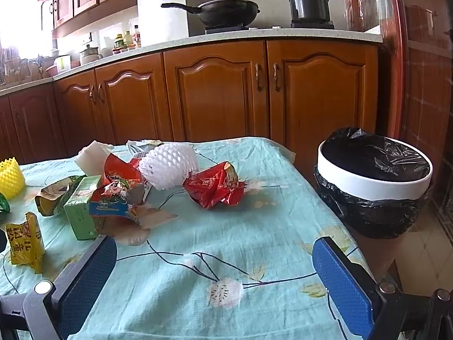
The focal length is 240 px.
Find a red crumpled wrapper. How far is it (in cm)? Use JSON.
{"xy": [214, 187], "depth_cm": 27.0}
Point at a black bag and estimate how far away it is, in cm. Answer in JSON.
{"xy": [372, 215], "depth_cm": 25.3}
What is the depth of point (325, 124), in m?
0.86
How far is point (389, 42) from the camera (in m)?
0.64
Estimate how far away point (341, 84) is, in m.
0.77
